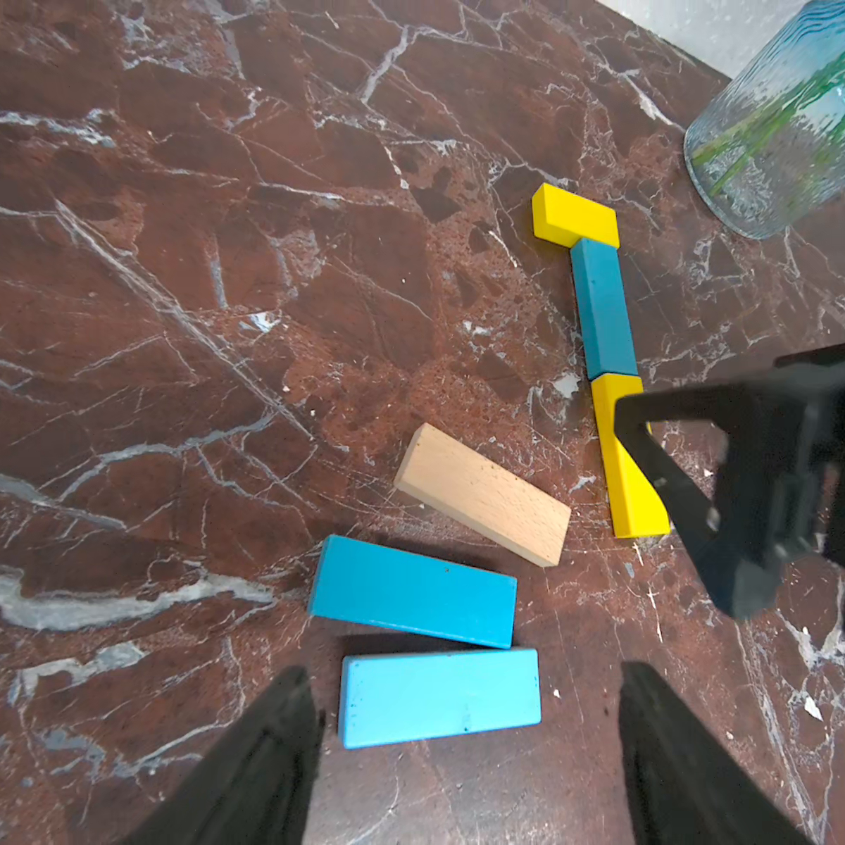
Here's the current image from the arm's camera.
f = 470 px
> How far do I need to slide sideways to line up with the yellow head block at [570, 218]? (in inches) Format: JSON Positive means right.
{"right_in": 2.8}
> How far left or right should I steer the arm to line up with the lighter blue block at [607, 336]? (in inches) Format: JSON Positive means right.
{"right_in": 3.5}
> How far away along the pointing direction is the yellow head block at [570, 218] from the gripper fingertips? (in inches) Format: JSON
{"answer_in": 10.8}
> How far to the left or right of where the gripper is pointing is the light-blue block at [410, 696]? (in inches) Format: JSON Use signs: + is right.
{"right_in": -0.9}
> How far does the hand have to reach forward to get level with the light-blue block at [410, 696]? (in inches) Format: JSON
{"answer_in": 2.4}
> Please tell me how far I should go up or down in the gripper's own frame to center on the yellow head block at [570, 218]. (in inches) Format: JSON Positive means up.
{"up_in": 2.3}
> Looking at this wrist-camera photo, should the end effector go up or down to be pointed right at the light-blue block at [410, 696]? Format: JSON
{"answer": "down"}
